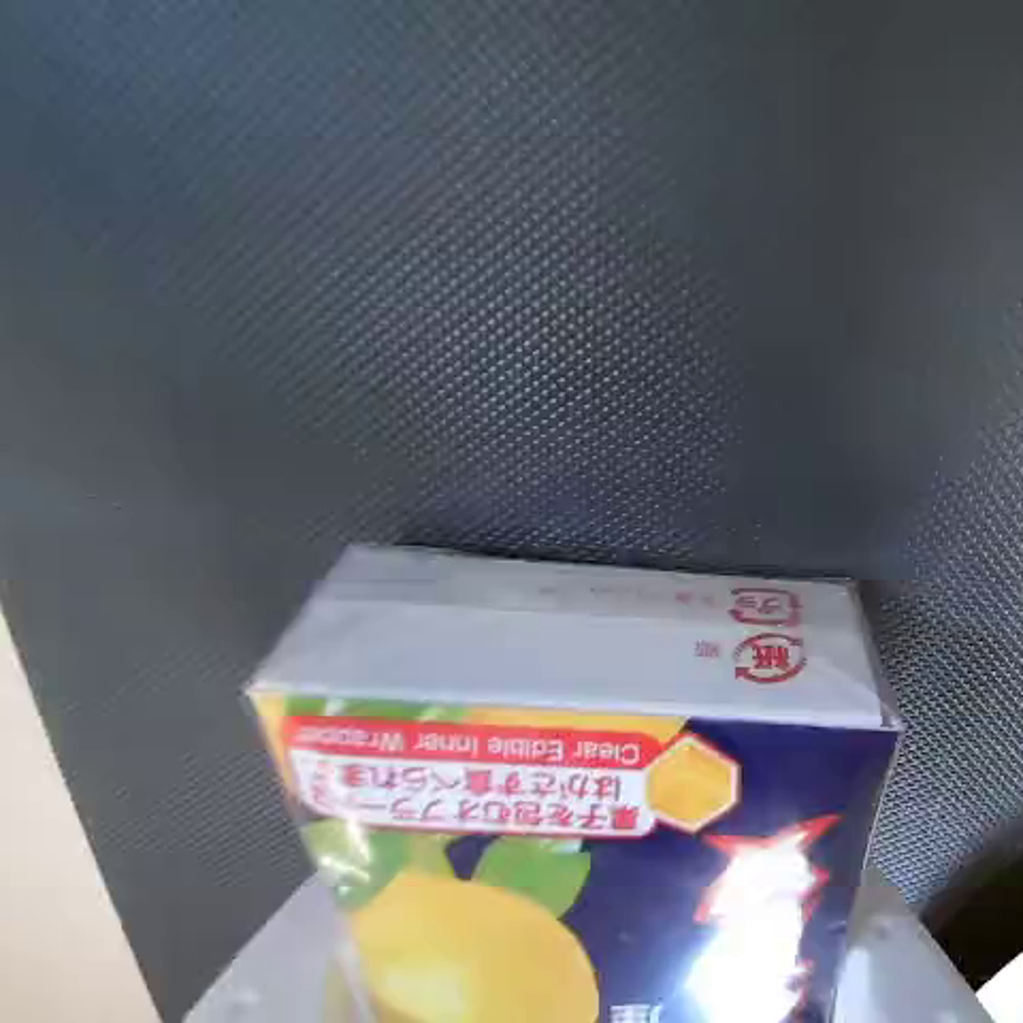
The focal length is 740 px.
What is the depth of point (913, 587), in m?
0.062
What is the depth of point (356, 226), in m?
0.052
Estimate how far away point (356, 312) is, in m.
0.054
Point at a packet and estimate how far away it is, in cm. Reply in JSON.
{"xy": [582, 787], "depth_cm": 4.7}
